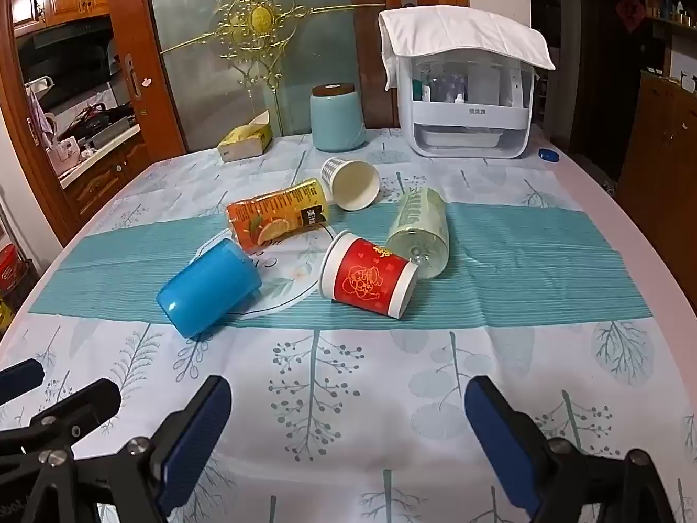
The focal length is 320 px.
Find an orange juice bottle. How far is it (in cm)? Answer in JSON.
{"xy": [257, 220], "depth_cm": 36.7}
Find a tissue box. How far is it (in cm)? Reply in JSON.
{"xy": [249, 140], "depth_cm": 62.2}
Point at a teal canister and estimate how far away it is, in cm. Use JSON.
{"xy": [333, 105], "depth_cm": 53.8}
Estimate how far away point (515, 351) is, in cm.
26.0
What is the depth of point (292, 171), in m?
0.561
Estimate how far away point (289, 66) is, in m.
0.641
